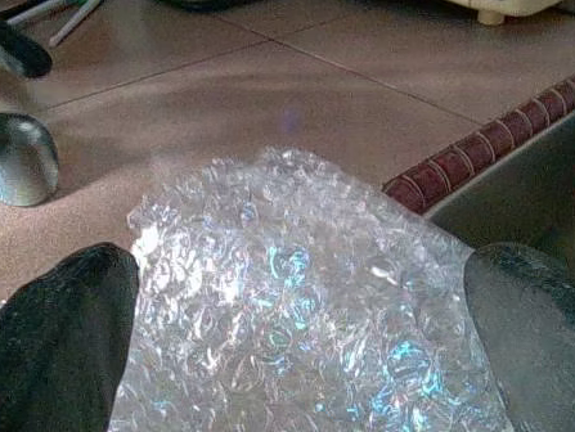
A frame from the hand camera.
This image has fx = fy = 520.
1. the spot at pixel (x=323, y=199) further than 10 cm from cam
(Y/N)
Y
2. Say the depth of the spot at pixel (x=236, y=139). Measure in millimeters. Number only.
262
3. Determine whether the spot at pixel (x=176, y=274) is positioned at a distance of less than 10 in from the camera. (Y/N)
Y
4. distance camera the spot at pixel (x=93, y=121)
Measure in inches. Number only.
11.1
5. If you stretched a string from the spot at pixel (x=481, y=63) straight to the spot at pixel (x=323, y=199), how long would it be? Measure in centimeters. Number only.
22.5
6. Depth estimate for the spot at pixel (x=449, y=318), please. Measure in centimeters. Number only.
11.9
